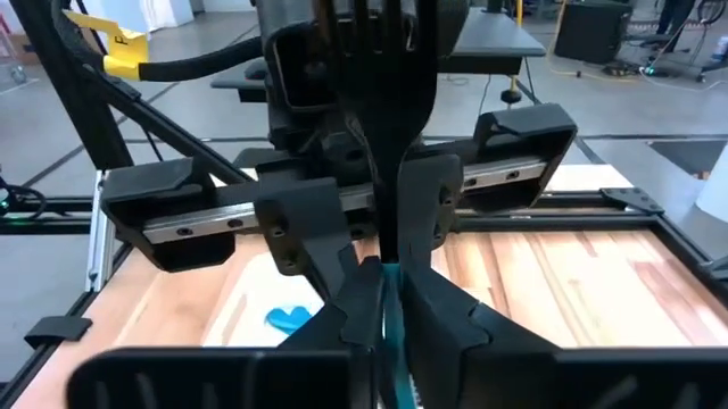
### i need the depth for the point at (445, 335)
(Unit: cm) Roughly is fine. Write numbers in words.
seven centimetres

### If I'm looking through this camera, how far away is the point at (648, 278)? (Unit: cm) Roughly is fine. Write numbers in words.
forty-four centimetres

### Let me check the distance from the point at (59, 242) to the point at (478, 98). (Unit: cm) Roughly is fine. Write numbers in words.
three hundred twenty-seven centimetres

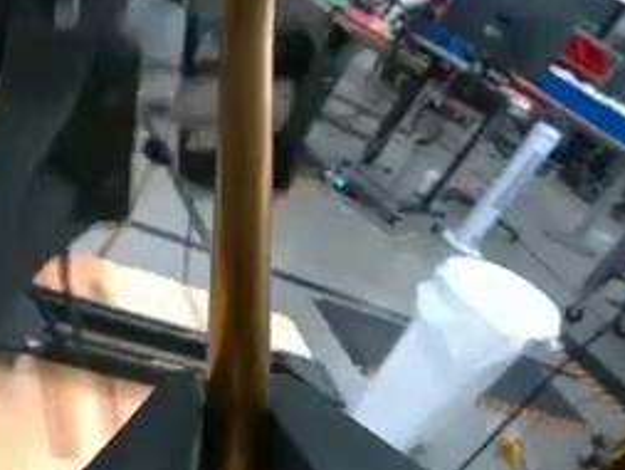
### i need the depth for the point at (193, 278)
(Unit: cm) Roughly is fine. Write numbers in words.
two hundred ninety centimetres

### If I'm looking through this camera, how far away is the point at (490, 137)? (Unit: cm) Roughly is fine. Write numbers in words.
five hundred forty-four centimetres

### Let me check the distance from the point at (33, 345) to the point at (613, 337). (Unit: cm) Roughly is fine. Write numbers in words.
four hundred eighty-five centimetres

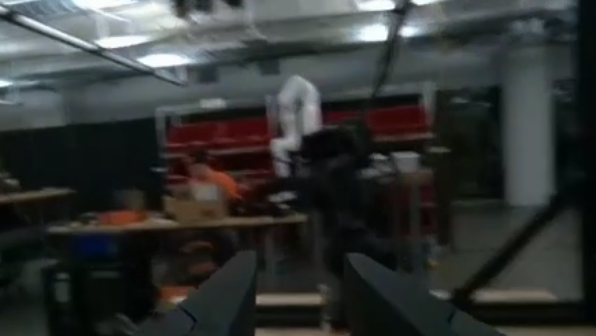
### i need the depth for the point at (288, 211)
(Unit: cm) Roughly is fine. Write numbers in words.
sixty-two centimetres

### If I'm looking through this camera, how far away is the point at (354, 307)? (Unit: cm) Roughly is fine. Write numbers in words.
ten centimetres

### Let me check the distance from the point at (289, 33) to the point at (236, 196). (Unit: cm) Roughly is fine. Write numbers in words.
two hundred sixty-three centimetres

